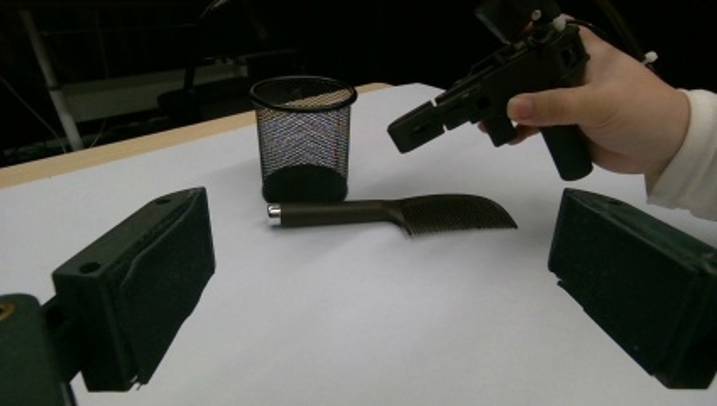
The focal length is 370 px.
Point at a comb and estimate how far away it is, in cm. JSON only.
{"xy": [398, 213], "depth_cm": 32.2}
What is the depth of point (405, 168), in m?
0.41
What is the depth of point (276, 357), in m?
0.21
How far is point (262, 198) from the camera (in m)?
0.35
